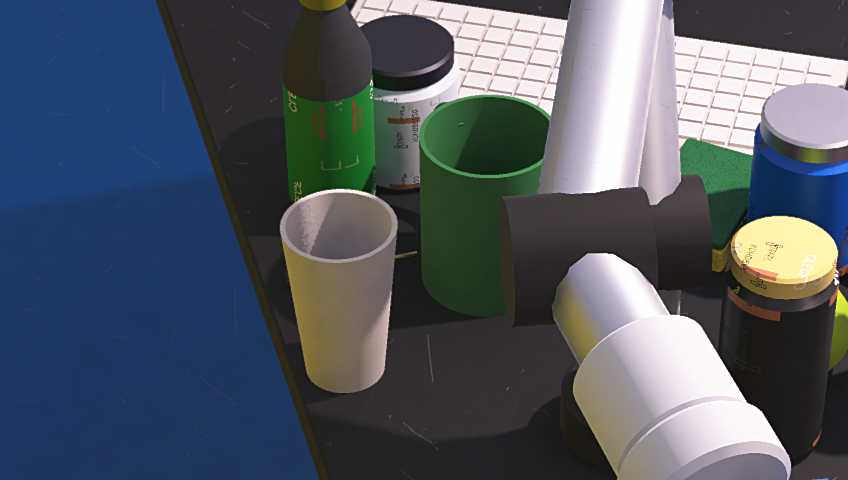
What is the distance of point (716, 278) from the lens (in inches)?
61.04

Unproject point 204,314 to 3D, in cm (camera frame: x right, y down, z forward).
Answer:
(-22.5, 7.6, 250.2)

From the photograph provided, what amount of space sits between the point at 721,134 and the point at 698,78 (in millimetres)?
66

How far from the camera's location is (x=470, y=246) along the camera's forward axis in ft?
4.893

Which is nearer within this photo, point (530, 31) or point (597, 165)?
point (597, 165)

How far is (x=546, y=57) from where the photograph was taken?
1714mm

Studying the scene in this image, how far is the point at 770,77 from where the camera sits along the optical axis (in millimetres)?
1691

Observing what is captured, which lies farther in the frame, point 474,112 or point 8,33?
point 8,33

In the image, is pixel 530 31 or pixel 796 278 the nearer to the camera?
pixel 796 278

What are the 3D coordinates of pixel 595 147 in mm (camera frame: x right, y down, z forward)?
(84, -45, 1199)

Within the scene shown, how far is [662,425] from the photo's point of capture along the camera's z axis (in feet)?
3.524

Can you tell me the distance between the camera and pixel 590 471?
4.650 feet

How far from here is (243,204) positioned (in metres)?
1.617

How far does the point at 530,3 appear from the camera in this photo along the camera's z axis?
1797 millimetres

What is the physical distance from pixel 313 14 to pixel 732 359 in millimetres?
341

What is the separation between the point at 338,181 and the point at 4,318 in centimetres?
101.7

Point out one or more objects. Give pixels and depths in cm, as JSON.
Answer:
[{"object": "jar", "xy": [781, 324], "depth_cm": 134.6}]

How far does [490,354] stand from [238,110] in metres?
0.308
